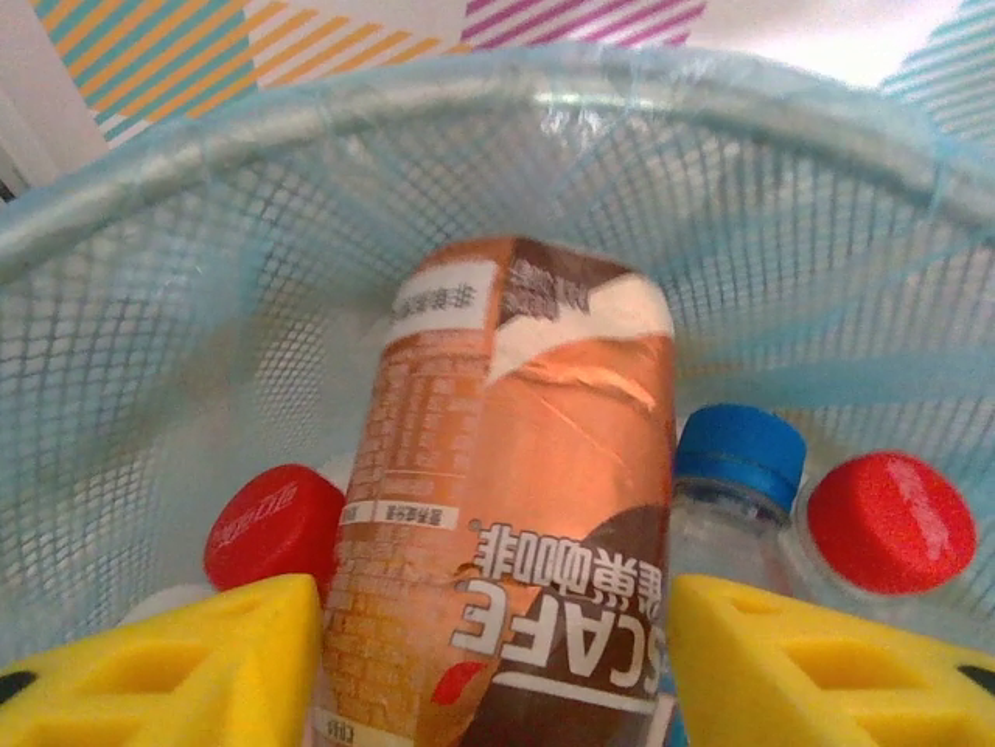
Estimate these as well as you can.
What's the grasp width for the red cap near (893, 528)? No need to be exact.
around 3 cm
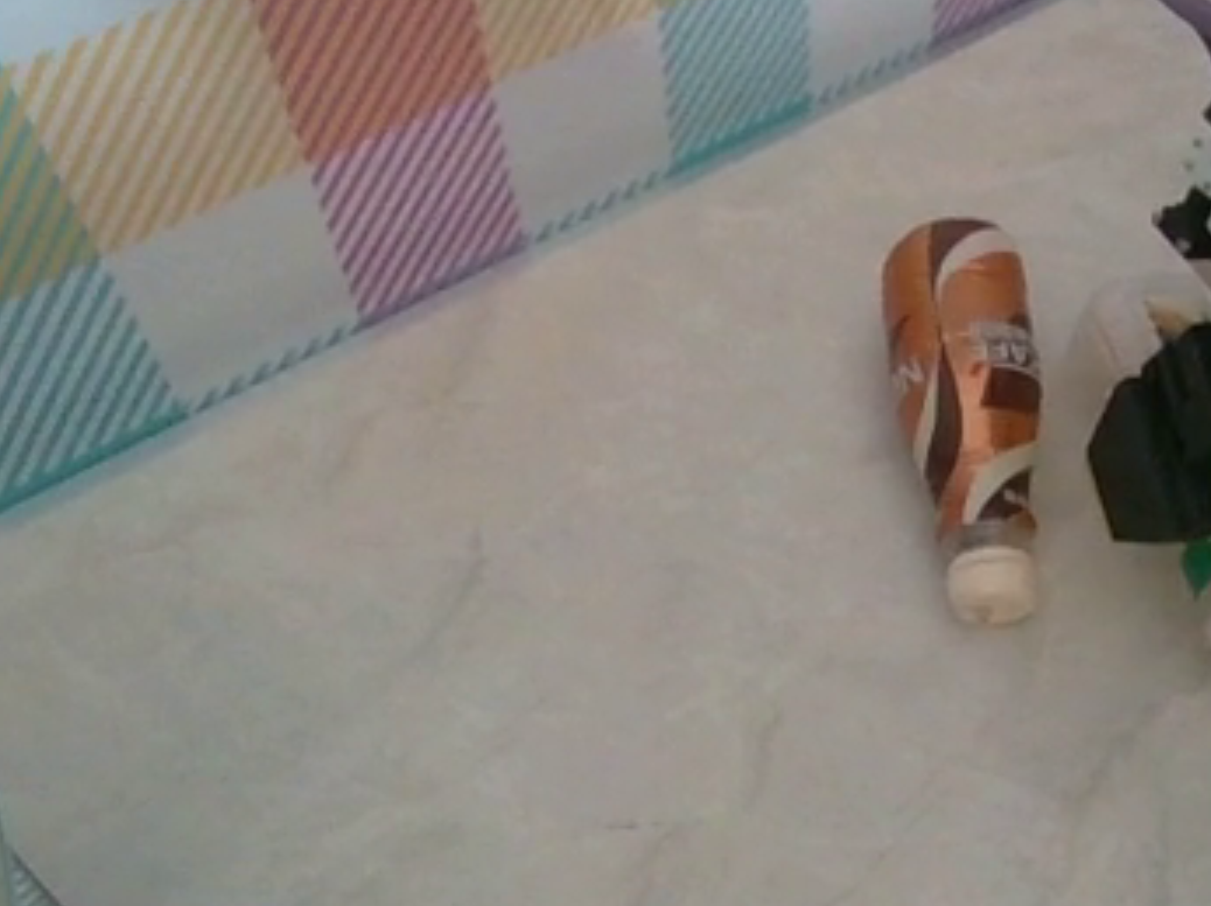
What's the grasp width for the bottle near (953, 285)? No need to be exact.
around 5 cm
